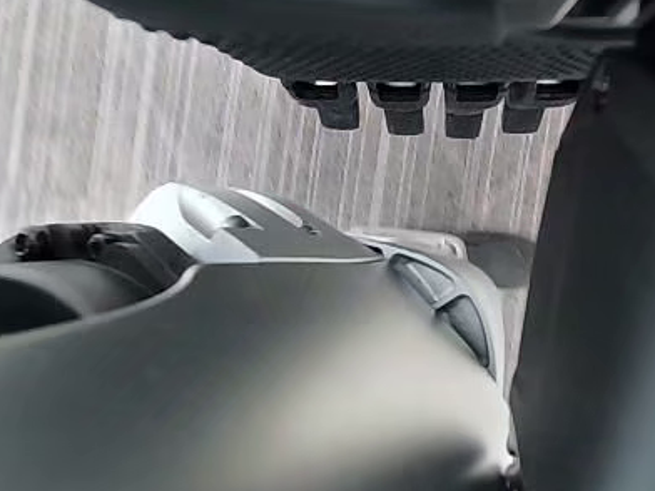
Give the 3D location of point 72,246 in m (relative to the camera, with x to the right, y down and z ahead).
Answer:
(-0.066, 0.000, 0.149)

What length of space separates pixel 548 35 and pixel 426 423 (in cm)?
6.1

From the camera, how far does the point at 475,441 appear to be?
0.087 metres

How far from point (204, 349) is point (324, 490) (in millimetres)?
24

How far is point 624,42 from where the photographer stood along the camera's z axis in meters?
0.054

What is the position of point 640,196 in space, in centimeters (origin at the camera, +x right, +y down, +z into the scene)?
(3.0, -0.5, 4.4)

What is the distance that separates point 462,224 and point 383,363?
52.6 centimetres

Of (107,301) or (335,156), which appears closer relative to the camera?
(107,301)

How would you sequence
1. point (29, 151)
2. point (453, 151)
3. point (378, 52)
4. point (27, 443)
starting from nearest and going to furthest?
point (27, 443)
point (378, 52)
point (453, 151)
point (29, 151)

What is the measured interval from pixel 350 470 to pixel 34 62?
785mm

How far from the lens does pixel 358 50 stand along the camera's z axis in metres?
0.074

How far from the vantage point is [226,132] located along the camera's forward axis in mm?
651

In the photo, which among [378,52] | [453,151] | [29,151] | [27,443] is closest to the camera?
[27,443]

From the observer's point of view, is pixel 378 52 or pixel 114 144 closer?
pixel 378 52

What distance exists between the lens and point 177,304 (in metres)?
0.067

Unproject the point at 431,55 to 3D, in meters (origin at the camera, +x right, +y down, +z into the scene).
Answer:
(0.016, -0.029, 0.072)

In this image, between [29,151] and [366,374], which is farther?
[29,151]

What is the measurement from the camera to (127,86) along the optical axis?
26.78 inches

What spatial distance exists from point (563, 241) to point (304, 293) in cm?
4.1

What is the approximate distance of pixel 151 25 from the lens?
70 mm

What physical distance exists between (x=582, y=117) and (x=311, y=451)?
56mm

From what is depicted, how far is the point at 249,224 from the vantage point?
0.189 meters

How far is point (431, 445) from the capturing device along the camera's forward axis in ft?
0.262
